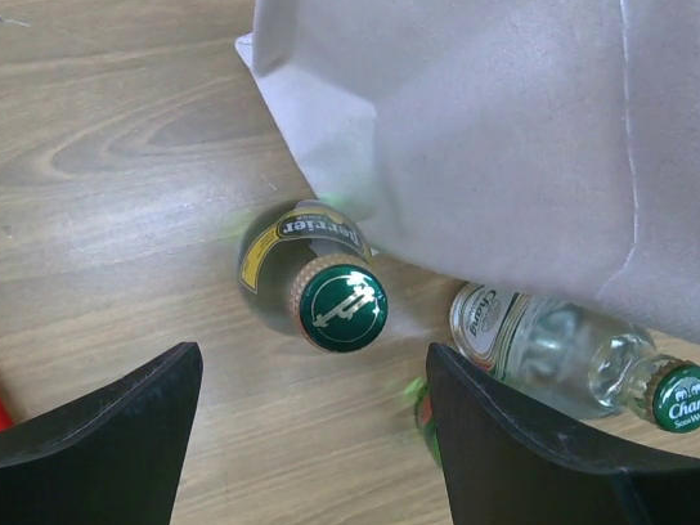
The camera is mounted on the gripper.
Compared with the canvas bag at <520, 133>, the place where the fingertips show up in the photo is lower.
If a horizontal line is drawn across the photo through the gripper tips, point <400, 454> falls below it.
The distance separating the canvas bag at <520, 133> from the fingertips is 85 millimetres.
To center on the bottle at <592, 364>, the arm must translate right.
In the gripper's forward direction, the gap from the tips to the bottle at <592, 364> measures 32 millimetres.
